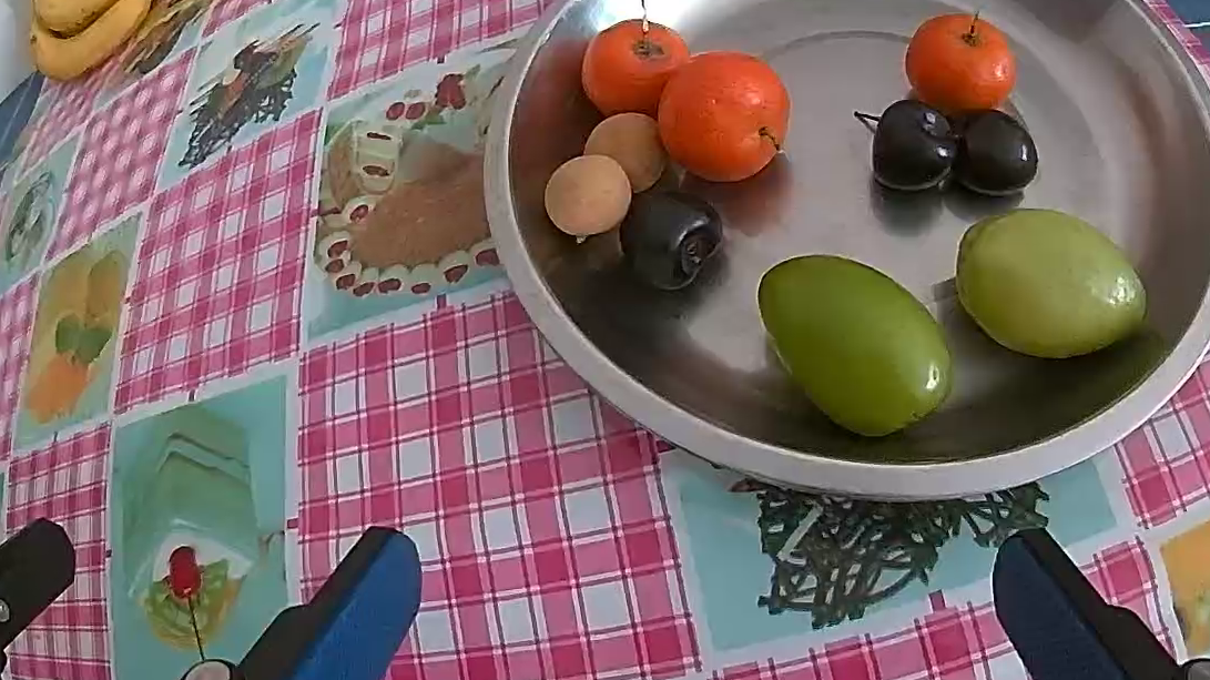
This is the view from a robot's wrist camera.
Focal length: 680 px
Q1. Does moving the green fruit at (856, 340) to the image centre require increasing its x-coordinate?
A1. no

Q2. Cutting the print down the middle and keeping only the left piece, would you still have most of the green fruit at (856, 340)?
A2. no

